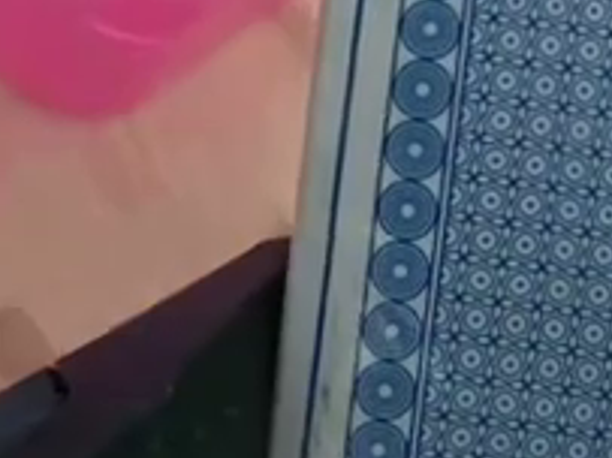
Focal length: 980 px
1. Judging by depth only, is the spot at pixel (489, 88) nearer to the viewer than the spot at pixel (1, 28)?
yes
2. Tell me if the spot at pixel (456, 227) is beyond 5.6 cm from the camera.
yes
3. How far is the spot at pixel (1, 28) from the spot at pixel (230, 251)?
The Euclidean distance from the spot at pixel (1, 28) to the spot at pixel (230, 251) measures 7.2 cm.
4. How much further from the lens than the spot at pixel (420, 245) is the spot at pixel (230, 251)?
The spot at pixel (230, 251) sits deeper in the scene than the spot at pixel (420, 245), by 16.1 cm.
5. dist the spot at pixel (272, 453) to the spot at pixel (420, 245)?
The vector from the spot at pixel (272, 453) to the spot at pixel (420, 245) has a length of 2.4 cm.
